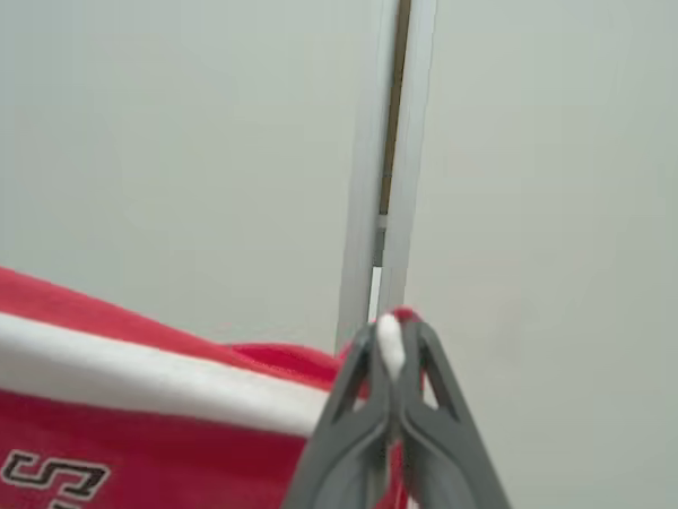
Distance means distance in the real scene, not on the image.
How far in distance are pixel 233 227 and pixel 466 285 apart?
0.31 metres

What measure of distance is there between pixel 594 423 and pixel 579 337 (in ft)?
0.31

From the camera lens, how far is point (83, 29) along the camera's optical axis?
2.710ft

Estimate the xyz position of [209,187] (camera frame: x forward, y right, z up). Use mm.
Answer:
(755, -167, 87)

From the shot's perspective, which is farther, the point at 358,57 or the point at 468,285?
the point at 358,57

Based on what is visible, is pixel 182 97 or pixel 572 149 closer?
pixel 572 149

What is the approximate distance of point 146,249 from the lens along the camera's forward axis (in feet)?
2.56

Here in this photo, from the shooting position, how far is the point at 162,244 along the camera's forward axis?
0.77 meters

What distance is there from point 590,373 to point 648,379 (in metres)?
0.06

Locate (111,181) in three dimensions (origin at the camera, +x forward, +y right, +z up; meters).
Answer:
(0.803, -0.312, 0.099)

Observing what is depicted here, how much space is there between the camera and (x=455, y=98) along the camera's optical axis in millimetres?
645

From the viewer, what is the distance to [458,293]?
633 millimetres

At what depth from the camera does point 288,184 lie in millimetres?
719

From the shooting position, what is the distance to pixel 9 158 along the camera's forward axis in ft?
2.82

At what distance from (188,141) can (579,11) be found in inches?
19.74

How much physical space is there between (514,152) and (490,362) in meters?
0.24

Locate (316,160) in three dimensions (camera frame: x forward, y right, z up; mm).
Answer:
(708, -24, 116)

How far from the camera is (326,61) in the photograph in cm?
71.0

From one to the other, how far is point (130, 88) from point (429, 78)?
41.6 cm

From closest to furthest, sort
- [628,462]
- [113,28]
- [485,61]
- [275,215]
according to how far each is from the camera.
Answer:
[628,462], [485,61], [275,215], [113,28]

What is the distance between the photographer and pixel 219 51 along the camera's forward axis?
0.76m

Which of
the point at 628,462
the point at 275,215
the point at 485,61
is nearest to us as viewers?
the point at 628,462
